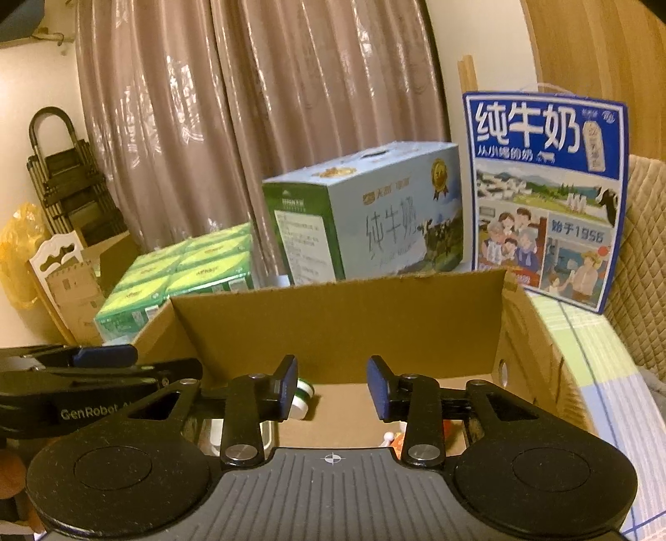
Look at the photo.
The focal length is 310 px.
Which one is farther, camera-wise: point (286, 233) or point (368, 193)? Format: JSON
Answer:
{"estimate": "point (286, 233)"}
Need depth of point (100, 330) from the camera. Report lengths in cm. A rough figure will do. Format: JSON
Answer:
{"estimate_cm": 37}
what depth is point (183, 152) at
Report lengths in cm. A rough figure will do. Format: JSON
Answer:
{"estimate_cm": 128}
What's the spatial distance between point (100, 330) and point (368, 193)? Report lengths in cm. A rough figure will do. Format: JSON
Answer:
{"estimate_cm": 43}
